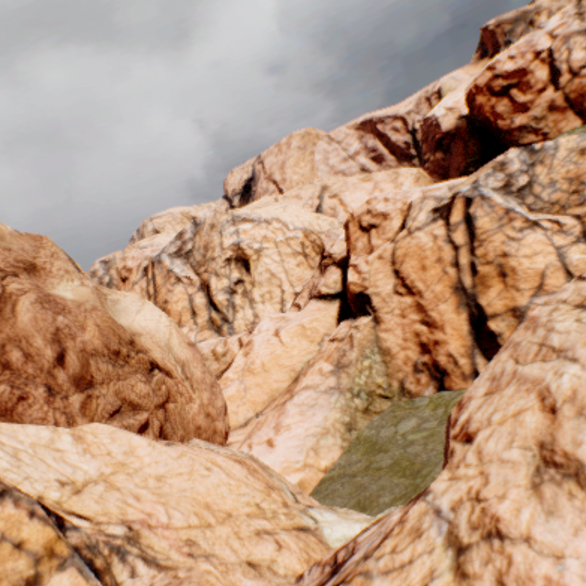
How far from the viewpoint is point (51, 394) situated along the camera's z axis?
36.1 ft

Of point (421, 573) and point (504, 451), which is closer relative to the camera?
point (421, 573)

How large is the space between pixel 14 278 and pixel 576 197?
60.1ft

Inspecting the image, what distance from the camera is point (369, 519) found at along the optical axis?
1248 centimetres

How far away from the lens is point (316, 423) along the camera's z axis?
1831 centimetres

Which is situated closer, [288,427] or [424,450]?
[424,450]

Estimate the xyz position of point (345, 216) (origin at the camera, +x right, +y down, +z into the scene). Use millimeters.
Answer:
(5726, -8548, 55238)

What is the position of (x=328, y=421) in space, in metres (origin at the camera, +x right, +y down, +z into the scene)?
(1.32, 4.96, 18.39)

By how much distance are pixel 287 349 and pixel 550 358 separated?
20038 mm

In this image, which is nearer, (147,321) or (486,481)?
(486,481)

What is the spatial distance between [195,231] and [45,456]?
33.5 meters

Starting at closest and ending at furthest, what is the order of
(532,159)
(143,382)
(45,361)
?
(45,361) → (143,382) → (532,159)

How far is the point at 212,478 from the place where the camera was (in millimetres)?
11532

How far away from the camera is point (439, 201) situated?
21.5 metres

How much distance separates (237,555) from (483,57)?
8541cm

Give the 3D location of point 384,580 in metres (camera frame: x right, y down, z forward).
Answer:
(0.65, 2.08, 3.46)

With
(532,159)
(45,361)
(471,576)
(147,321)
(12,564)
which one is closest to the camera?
(471,576)

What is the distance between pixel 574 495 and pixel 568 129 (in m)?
59.9

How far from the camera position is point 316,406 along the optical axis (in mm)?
19381

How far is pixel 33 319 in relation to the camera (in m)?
11.5

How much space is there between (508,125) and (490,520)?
205 feet

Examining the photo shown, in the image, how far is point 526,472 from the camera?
10.8 ft

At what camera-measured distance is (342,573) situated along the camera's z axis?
4111 mm
